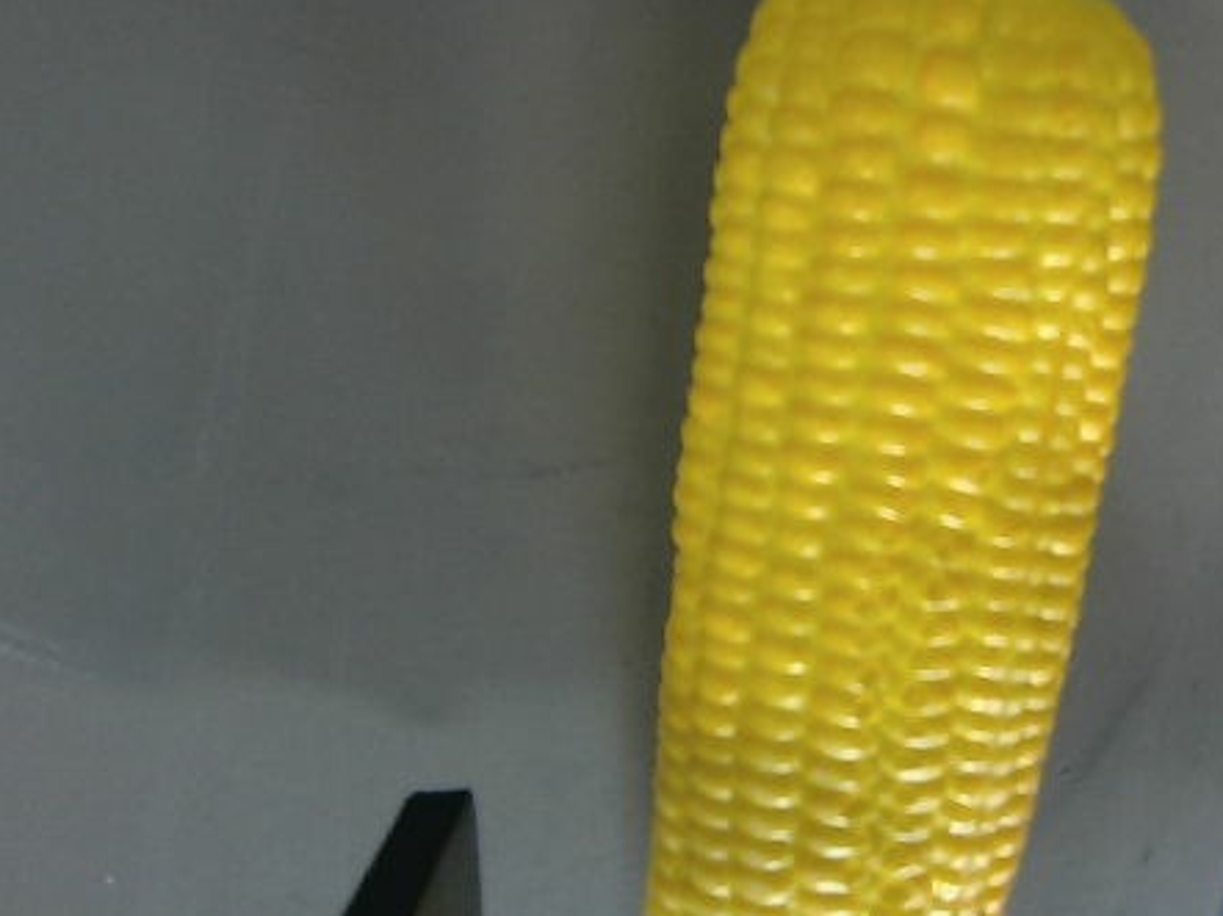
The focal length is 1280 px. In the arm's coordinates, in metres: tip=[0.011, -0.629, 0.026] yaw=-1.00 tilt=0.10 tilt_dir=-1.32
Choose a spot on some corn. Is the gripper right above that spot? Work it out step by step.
Corn: at (936, 184)
Going straight down, the gripper lands at: (856, 815)
Error right in the picture ≈ 0.005 m
Error up in the picture ≈ 0.079 m
Picture right, in the arm's axes = (cos(yaw), sin(yaw)) = (cos(-1.00), sin(-1.00)) = (0.540, -0.841)
Picture up, in the arm's axes = (-sin(yaw), cos(yaw)) = (0.841, 0.540)
Move = error right * picture right + error up * picture up = 0.005 * (0.540, -0.841) + 0.079 * (0.841, 0.540) = (0.069, 0.038) m
Target = tip + move = (0.011, -0.629) + (0.069, 0.038) = (0.080, -0.591) m
Length of the move = sqrt(0.069^2 + 0.038^2) = 0.079 m
Lined up (within 0.02 m)? 0.079 >= 0.02, so no
